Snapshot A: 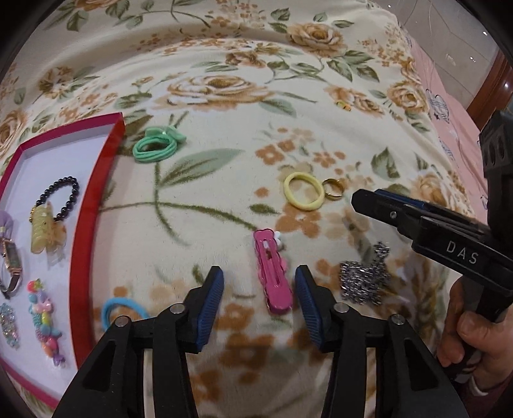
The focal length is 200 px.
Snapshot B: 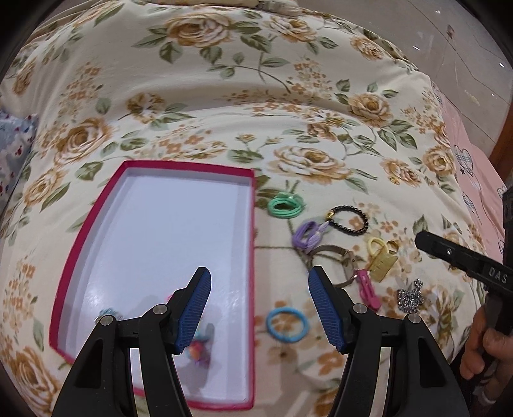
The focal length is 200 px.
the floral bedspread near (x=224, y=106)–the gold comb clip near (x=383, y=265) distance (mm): 484
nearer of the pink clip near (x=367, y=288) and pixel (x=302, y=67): pink clip near (x=367, y=288)
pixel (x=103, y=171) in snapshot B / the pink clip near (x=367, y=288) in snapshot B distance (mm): 471
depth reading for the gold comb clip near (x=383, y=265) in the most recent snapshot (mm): 210
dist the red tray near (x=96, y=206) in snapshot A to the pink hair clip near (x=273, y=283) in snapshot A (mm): 153
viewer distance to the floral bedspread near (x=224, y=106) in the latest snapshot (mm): 441
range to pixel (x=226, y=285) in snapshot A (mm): 120
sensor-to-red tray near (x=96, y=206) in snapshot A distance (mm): 123
